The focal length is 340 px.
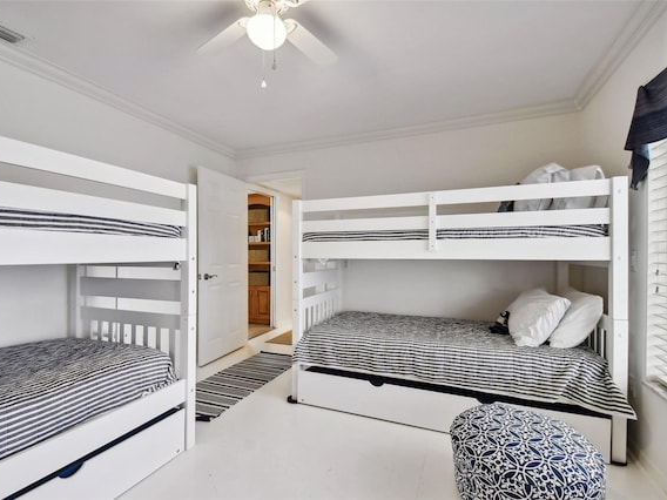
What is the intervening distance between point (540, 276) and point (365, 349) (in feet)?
5.69

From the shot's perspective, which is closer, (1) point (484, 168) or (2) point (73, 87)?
(2) point (73, 87)

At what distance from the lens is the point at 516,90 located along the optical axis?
263cm

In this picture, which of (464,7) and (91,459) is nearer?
(91,459)

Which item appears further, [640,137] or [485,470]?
[640,137]

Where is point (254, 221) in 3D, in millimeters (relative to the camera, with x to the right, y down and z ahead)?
(-1360, -489, 5672)

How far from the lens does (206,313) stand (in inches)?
131

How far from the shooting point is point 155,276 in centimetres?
200

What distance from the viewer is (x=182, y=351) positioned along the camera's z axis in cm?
186

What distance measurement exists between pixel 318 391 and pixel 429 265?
1574mm

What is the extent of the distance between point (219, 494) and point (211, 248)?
2365 millimetres

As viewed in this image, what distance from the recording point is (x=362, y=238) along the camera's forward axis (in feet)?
7.90

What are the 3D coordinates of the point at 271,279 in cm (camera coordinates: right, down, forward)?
(-94, 45, 501)

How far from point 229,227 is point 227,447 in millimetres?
2354

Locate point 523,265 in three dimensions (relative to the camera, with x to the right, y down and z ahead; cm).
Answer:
(162, 14, 296)

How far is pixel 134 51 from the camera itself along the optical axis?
79.4 inches

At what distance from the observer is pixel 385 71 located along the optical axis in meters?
2.31

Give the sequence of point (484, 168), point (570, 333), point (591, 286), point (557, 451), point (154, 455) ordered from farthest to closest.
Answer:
point (484, 168) → point (591, 286) → point (570, 333) → point (154, 455) → point (557, 451)

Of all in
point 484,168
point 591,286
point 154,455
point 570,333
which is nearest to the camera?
point 154,455

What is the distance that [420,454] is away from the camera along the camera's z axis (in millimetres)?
1869

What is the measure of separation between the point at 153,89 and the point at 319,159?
172cm

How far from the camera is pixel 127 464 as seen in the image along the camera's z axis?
1503 millimetres
